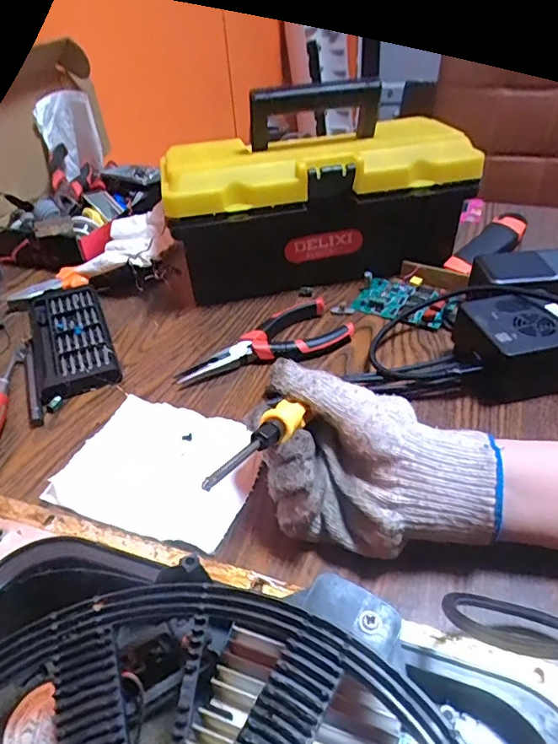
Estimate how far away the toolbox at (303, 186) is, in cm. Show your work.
Opposite edges: (162, 207), (483, 154)
True size ≈ 32.6 cm
Size in pixels = √((483 - 162)² + (207 - 154)²) = 325 px
Focal length ≈ 510 px
Distance = focal length · true size / size in pixels = 510 · 32.6 / 325 = 51.2 cm
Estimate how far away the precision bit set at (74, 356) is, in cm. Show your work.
Opposite edges: (42, 295), (41, 424)
True size ≈ 11.7 cm
Size in pixels = √((42 - 41)² + (424 - 295)²) = 129 px
Distance = focal length · true size / size in pixels = 510 · 11.7 / 129 = 46.3 cm
